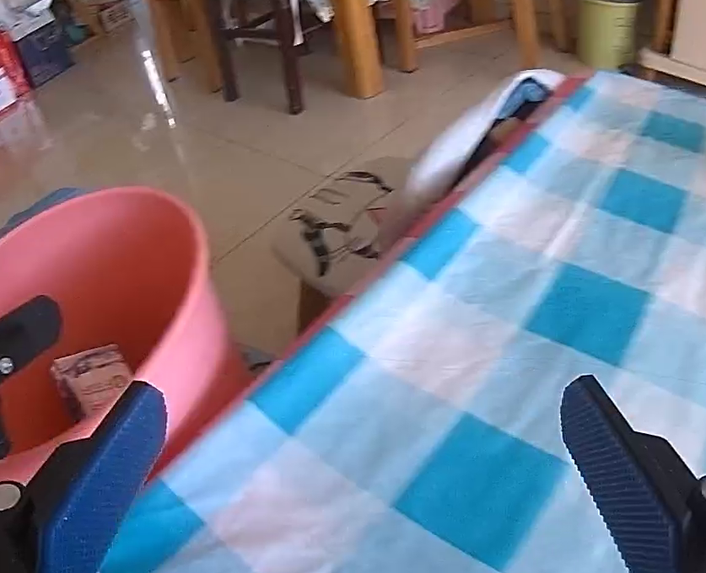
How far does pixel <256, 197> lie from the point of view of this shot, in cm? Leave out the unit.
121.0
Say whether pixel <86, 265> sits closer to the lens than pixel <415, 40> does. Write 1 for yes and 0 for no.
1
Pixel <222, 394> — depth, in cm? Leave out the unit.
27.6
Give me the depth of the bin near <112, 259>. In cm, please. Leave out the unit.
34.4
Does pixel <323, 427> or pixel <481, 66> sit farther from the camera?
pixel <481, 66>
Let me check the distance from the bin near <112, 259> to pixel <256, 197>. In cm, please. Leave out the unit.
89.0
